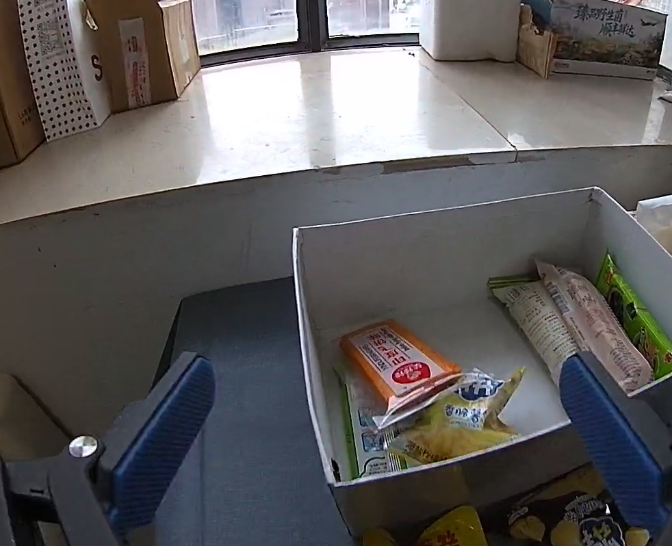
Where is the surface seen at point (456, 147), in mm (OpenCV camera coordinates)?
(121, -126, 398)

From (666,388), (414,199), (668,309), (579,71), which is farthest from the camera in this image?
(579,71)

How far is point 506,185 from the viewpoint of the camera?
41.0cm

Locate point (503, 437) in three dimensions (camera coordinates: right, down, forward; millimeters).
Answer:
(103, 108, 240)

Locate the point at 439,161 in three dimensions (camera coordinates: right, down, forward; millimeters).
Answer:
(99, -108, 388)

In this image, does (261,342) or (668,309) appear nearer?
(668,309)

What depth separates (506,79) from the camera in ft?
1.912

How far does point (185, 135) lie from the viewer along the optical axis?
1.589 ft

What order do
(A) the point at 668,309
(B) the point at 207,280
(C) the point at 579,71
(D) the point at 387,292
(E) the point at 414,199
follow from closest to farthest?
(A) the point at 668,309, (D) the point at 387,292, (E) the point at 414,199, (B) the point at 207,280, (C) the point at 579,71

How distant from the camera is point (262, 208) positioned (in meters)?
0.402

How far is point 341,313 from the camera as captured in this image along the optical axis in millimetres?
388

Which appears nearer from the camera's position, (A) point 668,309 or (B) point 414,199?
(A) point 668,309

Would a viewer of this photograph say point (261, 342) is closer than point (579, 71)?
Yes

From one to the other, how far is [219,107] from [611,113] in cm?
56.1

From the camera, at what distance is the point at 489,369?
13.56 inches

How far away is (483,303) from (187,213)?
0.307 metres

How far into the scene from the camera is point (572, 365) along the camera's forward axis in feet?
0.325

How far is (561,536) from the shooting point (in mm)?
192

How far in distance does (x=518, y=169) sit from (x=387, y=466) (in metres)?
0.316

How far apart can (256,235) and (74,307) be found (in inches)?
10.58

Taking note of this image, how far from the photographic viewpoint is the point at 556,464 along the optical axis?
0.225 meters

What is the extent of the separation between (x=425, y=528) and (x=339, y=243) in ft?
0.738

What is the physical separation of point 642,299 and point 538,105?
12.50 inches
